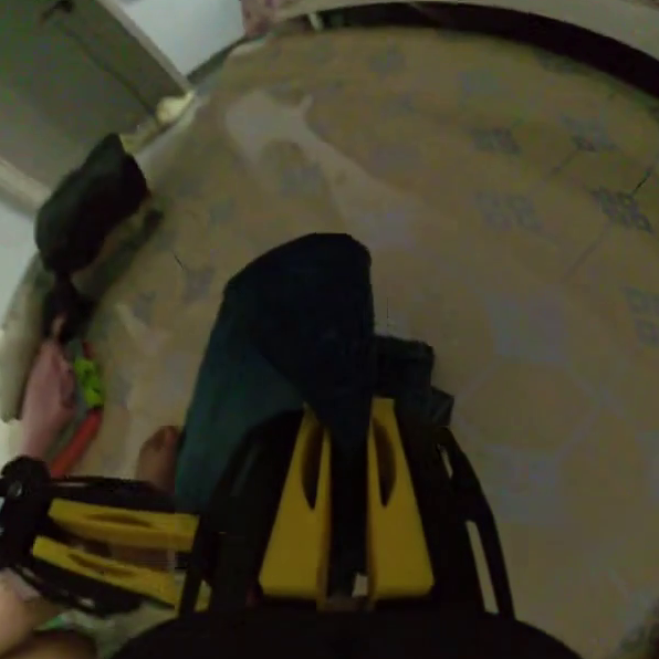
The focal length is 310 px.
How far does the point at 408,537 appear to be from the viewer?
0.194 ft

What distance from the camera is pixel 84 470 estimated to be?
1.547 ft

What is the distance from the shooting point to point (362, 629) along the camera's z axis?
3.6 cm

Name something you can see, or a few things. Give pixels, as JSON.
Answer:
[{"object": "mat", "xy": [594, 302]}, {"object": "jeans", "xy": [307, 334]}]

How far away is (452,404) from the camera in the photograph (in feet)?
0.892

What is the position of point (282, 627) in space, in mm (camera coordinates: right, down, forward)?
(-9, 50, 36)

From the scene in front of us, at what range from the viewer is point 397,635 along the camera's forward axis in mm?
34

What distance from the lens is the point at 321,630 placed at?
3.6 cm

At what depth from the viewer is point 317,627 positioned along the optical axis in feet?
0.120

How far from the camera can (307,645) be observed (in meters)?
0.033
